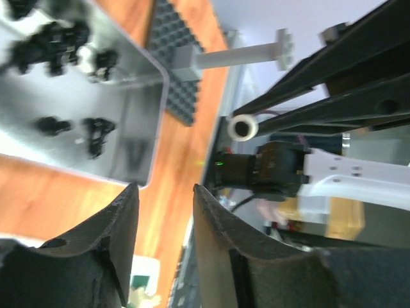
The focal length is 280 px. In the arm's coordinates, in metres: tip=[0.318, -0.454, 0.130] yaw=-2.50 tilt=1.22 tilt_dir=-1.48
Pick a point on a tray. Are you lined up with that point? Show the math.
Tray: pixel (135, 155)
Where the gripper would land if lowered straight down: (44, 180)
Offset right in the picture: about 0.077 m
Offset up in the picture: about 0.024 m
Picture right, in the arm's axes = (cos(yaw), sin(yaw)) = (cos(-2.50), sin(-2.50)) = (-0.801, -0.598)
Picture up, in the arm's axes = (-sin(yaw), cos(yaw)) = (0.598, -0.801)
Move = offset right * picture right + offset up * picture up = 0.077 * (-0.801, -0.598) + 0.024 * (0.598, -0.801) = (-0.047, -0.065) m
Goal = tip + move = (0.318, -0.454) + (-0.047, -0.065) = (0.271, -0.519) m
Length of the move = sqrt((-0.047)^2 + (-0.065)^2) = 0.080 m
Lined up (within 0.02 m)? 0.080 >= 0.02, so no
